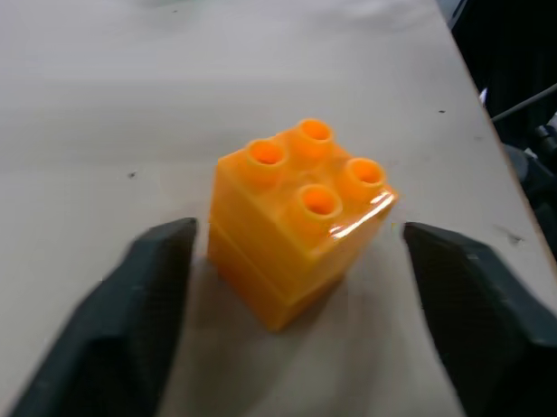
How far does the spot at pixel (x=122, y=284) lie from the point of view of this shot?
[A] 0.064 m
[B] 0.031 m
A

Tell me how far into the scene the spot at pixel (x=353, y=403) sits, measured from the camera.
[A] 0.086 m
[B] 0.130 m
A

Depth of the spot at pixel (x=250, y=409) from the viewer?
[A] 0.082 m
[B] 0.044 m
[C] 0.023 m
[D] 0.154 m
A

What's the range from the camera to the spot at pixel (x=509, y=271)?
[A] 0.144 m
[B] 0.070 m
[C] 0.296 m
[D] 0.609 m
B

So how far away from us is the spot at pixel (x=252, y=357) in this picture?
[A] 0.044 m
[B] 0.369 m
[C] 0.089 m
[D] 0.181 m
C

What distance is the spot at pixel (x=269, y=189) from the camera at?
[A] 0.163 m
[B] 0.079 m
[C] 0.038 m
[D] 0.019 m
B

